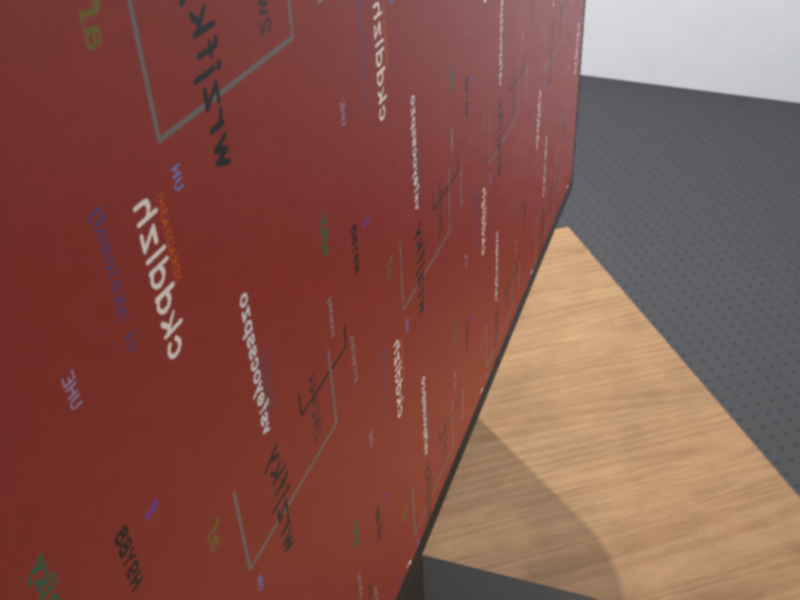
[INFO] the spot at (x=447, y=580) z-depth: 49.5 centimeters
[INFO] the spot at (x=575, y=575) vs the spot at (x=186, y=446) depth delta: 35.1 centimeters
[INFO] the spot at (x=206, y=204) depth (from camera): 15.0 centimeters
[INFO] the spot at (x=412, y=593) camera range: 37.3 centimeters
